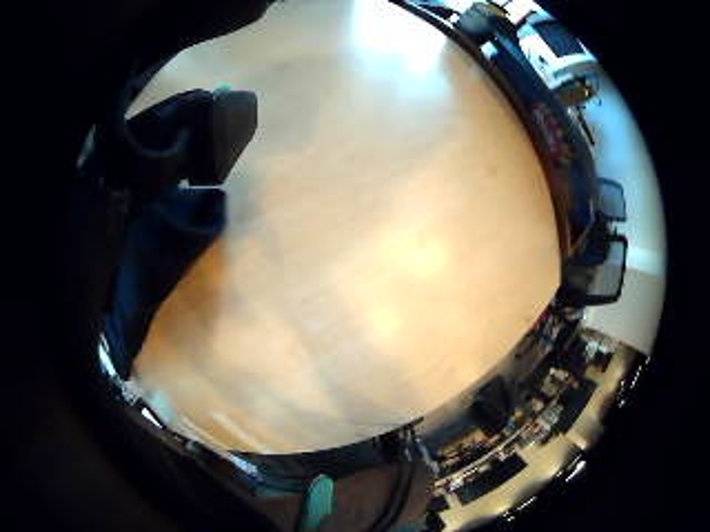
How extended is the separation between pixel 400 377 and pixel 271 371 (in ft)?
0.583

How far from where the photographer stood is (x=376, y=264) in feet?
0.682

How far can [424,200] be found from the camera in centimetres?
22.1

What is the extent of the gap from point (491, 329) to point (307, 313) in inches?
11.80

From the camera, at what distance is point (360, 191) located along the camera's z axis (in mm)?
209

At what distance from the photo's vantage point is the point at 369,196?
211 millimetres

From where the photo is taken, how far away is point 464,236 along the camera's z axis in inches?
8.97

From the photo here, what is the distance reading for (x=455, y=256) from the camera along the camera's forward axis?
22.4 cm

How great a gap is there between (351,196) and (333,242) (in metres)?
0.062

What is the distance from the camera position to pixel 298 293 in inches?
7.58

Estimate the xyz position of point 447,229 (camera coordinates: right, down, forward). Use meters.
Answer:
(0.124, -0.018, 0.224)

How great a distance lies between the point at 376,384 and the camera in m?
0.193

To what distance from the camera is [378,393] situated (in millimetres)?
190

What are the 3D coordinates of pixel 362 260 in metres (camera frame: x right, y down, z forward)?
(0.005, 0.022, 0.206)

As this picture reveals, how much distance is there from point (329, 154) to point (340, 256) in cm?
13.4

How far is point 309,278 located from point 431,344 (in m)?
0.194

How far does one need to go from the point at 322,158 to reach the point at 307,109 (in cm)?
11.1

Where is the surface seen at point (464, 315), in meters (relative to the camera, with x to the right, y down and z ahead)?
(0.161, 0.112, 0.221)
